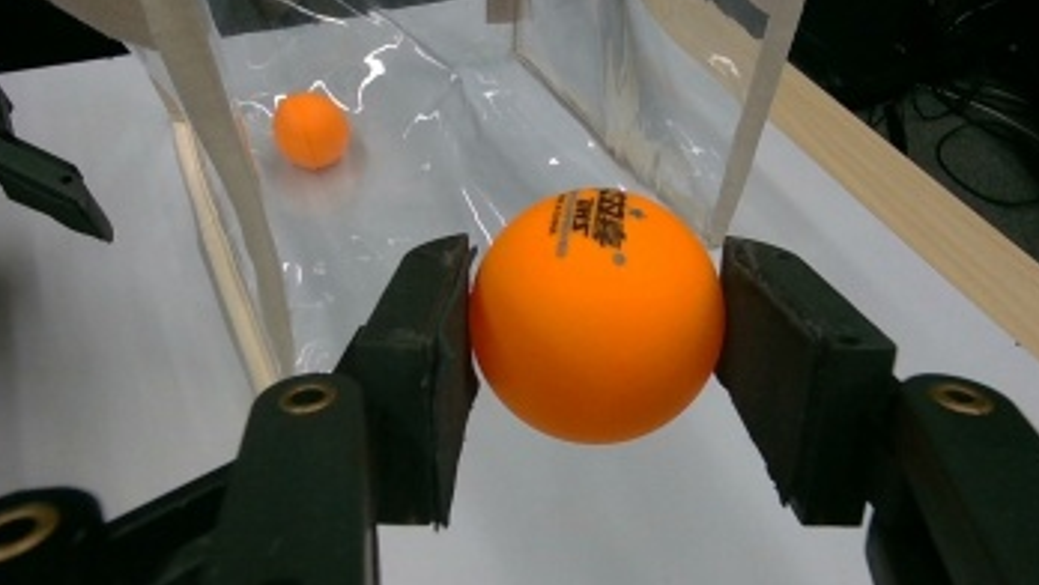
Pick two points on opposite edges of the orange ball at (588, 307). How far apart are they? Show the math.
True size ≈ 3.3 cm
Edges: (507, 226), (684, 404)
Apparent size = √((684 − 507)² + (404 − 226)²) = 251 px
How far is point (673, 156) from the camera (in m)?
0.394
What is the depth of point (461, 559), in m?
0.238
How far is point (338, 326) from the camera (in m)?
0.295
